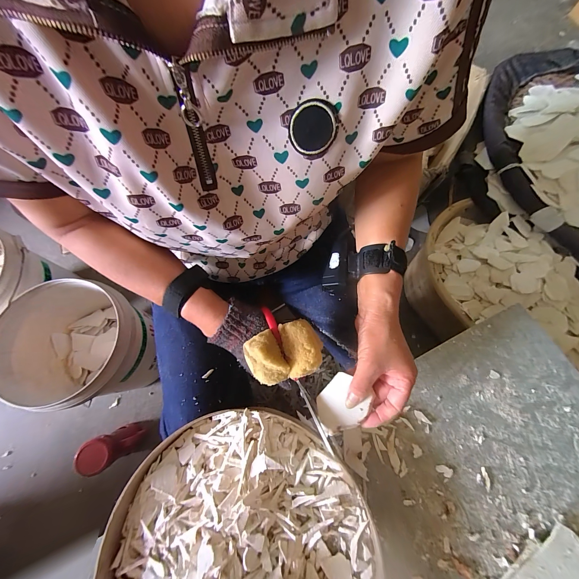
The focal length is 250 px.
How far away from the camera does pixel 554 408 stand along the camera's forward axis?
1.173 feet

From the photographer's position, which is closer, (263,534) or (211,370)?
(263,534)

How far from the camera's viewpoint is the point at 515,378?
14.60 inches

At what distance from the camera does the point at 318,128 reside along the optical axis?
184mm

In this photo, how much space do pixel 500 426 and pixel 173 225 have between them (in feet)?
1.582

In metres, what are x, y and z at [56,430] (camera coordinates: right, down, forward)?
(-0.706, 0.427, 0.763)

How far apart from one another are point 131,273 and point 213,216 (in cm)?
13.1

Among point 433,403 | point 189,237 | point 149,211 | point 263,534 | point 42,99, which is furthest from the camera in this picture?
point 433,403

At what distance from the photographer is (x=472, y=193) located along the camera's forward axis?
81.7 centimetres

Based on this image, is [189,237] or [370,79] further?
[189,237]

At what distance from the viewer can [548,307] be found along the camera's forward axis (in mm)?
655

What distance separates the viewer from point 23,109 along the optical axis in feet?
0.466

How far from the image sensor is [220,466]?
0.306 metres

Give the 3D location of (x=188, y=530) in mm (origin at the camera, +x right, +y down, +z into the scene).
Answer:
(-117, 279, 292)

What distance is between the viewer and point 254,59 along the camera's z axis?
15.0 cm

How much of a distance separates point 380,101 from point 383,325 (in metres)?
0.199

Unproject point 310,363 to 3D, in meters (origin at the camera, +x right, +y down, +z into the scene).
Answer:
(0.022, 0.076, 0.260)

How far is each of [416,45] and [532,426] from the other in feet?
1.539

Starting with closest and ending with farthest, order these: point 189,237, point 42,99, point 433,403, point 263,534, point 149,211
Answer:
1. point 42,99
2. point 149,211
3. point 189,237
4. point 263,534
5. point 433,403

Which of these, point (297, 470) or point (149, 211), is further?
point (297, 470)

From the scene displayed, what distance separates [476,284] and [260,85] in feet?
2.502

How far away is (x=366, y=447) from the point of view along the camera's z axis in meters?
0.341

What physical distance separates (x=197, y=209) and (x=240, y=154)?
0.181 feet
